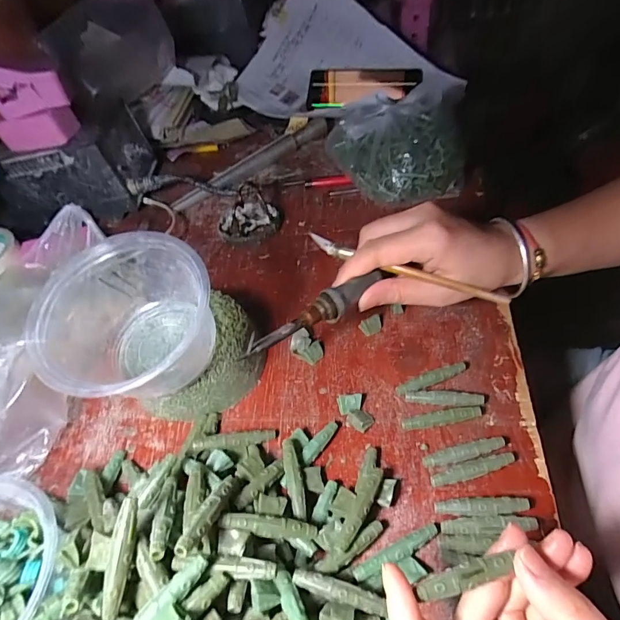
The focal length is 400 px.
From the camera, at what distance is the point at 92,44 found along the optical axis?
679 mm

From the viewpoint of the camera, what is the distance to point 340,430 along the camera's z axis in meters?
0.289

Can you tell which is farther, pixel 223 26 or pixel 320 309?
pixel 223 26

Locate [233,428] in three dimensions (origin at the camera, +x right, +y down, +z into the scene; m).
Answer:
(-0.057, 0.093, 0.305)

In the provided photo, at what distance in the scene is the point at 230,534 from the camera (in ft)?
0.699

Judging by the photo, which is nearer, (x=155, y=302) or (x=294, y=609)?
(x=294, y=609)

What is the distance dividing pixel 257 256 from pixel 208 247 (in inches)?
2.65

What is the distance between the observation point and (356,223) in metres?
0.477

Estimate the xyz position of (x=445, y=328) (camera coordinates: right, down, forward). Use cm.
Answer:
(11.9, 1.8, 34.2)

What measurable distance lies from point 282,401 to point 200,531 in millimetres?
130

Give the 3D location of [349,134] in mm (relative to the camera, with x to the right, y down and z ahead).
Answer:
(48, -194, 484)

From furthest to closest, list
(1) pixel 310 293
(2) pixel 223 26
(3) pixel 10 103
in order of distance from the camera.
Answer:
(2) pixel 223 26 → (3) pixel 10 103 → (1) pixel 310 293

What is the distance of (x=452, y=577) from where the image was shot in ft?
0.545

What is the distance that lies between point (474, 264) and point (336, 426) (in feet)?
0.508

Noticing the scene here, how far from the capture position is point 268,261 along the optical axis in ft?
1.445

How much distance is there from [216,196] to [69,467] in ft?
1.141

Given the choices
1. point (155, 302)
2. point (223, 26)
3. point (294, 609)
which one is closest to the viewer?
point (294, 609)

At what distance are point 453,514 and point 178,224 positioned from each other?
1.424ft

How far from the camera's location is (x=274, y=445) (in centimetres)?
29.0

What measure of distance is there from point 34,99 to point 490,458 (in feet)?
1.768

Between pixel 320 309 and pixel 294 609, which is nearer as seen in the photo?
pixel 294 609

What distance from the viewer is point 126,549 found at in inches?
7.73

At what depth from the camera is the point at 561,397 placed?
1.380 ft
